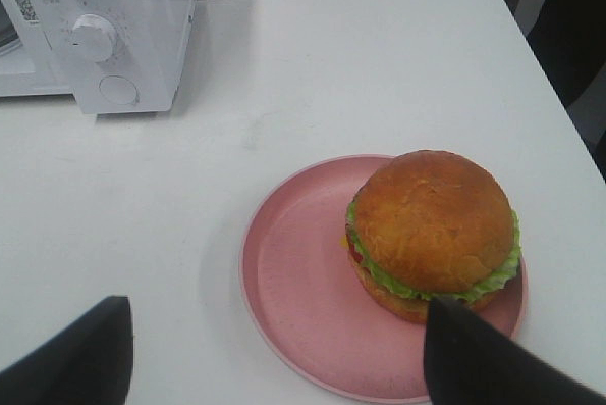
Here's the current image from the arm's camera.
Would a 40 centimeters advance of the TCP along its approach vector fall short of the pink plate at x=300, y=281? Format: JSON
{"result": false}
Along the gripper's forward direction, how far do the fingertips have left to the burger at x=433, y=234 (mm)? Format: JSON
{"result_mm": 183}
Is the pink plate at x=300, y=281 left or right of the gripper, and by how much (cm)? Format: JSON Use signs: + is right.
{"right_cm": 2.2}
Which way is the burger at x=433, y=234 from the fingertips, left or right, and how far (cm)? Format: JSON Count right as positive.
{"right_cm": 9.8}
